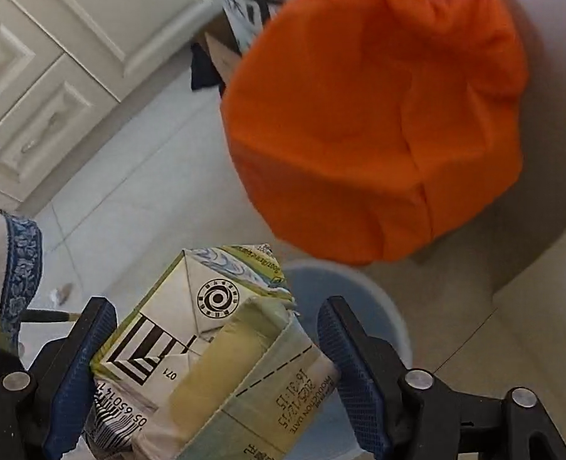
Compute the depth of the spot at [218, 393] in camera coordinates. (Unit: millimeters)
87 mm

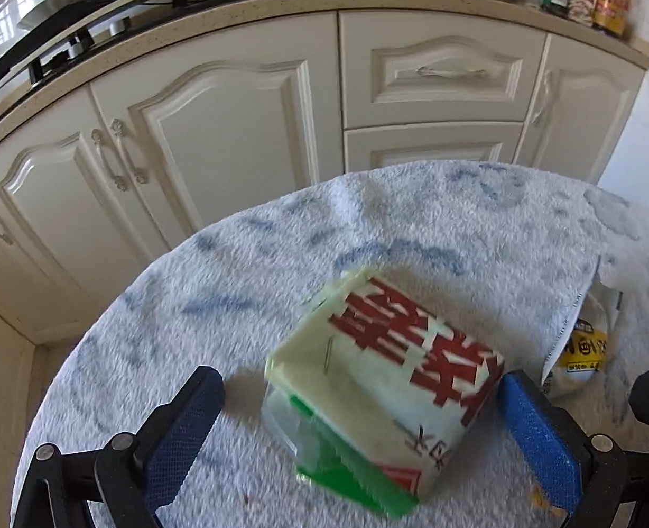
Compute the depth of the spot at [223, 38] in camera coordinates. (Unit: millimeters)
347 mm

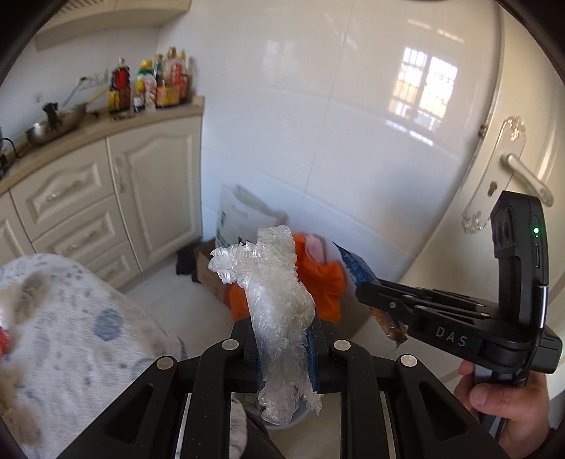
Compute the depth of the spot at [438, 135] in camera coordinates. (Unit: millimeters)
362 mm

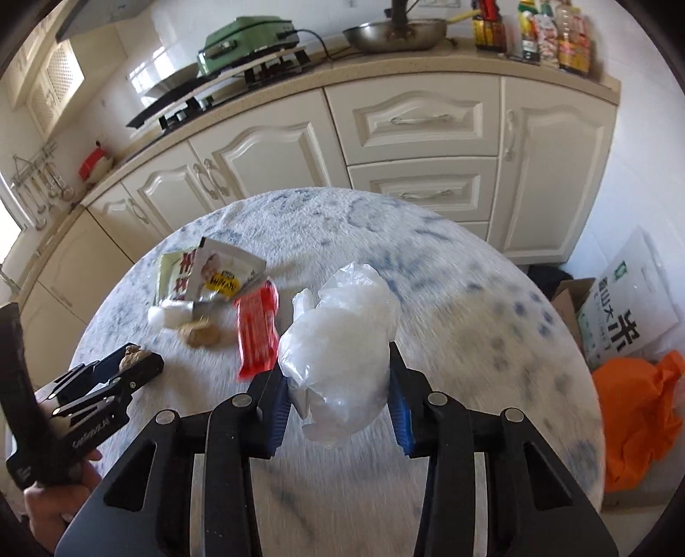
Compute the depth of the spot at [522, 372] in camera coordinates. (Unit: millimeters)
111 mm

